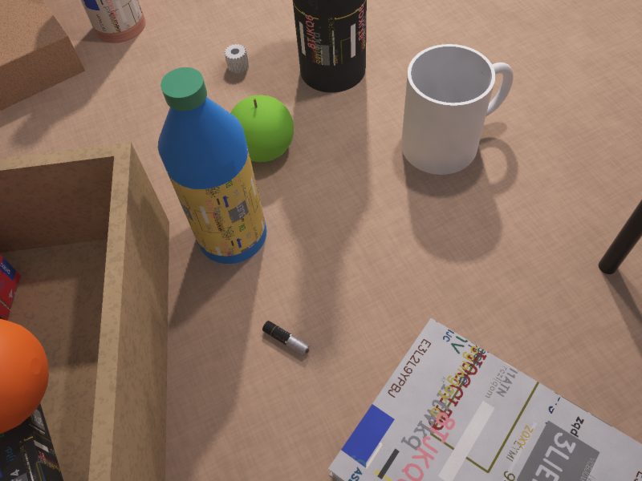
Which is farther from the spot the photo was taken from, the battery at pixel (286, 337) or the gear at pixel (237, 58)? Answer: gear
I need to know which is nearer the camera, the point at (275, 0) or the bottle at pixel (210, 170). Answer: bottle at pixel (210, 170)
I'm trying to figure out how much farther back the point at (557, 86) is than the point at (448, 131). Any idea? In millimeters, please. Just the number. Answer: 110
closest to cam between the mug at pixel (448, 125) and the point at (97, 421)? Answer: point at (97, 421)
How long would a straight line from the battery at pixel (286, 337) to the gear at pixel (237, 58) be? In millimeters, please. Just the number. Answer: 343
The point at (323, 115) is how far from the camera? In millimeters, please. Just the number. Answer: 669
